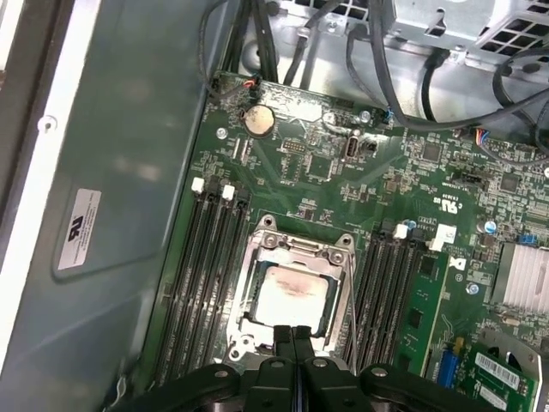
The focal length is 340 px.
Query: camera to pixel (449, 182) distance pls
(a) 237 millimeters (b) 164 millimeters
Result: (a) 237 millimeters
Query: Which is more close to camera, pixel (42, 106) or the shut cpu cover at pixel (257, 258)?
(a) pixel (42, 106) (b) the shut cpu cover at pixel (257, 258)
Result: (a) pixel (42, 106)
Query: camera to pixel (474, 142) distance pls
(a) 481 millimeters (b) 237 millimeters (c) 973 millimeters
Result: (b) 237 millimeters
Query: From the camera, how far is pixel (115, 285)?
(a) 282 millimeters (b) 467 millimeters (c) 171 millimeters (d) 103 millimeters
Result: (c) 171 millimeters
